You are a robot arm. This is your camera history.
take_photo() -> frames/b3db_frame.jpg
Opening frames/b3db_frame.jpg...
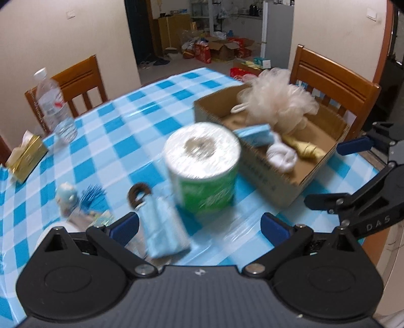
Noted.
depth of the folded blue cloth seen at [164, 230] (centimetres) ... 23.1
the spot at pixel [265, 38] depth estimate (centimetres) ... 176.6
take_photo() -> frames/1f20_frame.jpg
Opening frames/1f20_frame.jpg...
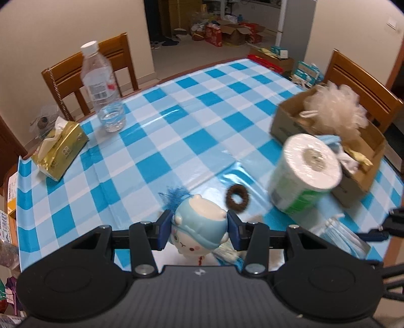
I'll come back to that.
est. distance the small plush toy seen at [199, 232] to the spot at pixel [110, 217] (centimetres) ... 23.8
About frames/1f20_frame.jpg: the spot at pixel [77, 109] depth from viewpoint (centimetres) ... 166.6
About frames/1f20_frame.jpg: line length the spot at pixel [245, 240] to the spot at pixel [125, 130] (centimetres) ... 40.0
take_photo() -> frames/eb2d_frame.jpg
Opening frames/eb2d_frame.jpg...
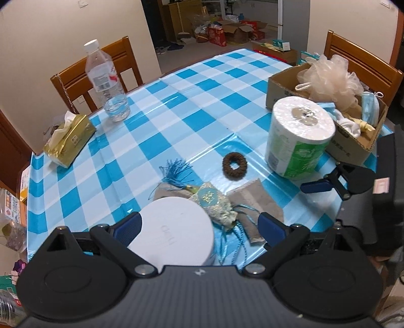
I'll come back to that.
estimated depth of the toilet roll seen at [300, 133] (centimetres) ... 21.8
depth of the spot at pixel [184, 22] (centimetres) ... 281.6
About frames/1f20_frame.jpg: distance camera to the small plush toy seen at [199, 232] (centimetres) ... 12.6
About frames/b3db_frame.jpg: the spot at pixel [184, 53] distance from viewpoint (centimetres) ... 309.7
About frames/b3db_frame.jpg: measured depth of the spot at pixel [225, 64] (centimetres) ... 277.7
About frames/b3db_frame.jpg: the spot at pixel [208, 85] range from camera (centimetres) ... 57.0
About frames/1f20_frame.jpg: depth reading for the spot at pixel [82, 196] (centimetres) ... 32.1
